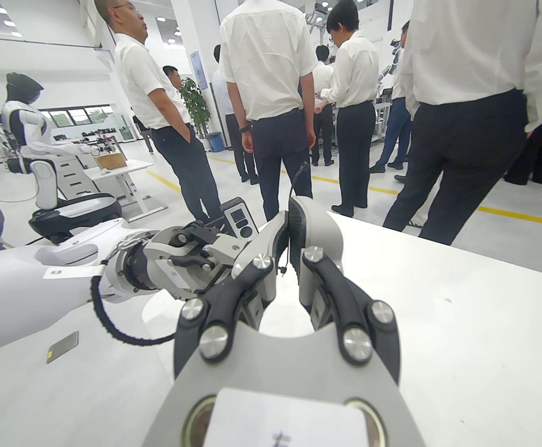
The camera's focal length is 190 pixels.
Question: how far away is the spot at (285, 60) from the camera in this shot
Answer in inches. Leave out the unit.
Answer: 37.2

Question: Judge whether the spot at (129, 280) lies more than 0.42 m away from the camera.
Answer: No.

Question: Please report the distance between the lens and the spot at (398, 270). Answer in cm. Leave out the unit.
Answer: 44.6

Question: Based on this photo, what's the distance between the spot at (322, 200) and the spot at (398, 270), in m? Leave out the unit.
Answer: 1.904

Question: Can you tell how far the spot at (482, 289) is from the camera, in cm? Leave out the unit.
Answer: 38.2

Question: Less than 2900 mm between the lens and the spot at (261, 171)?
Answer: Yes.

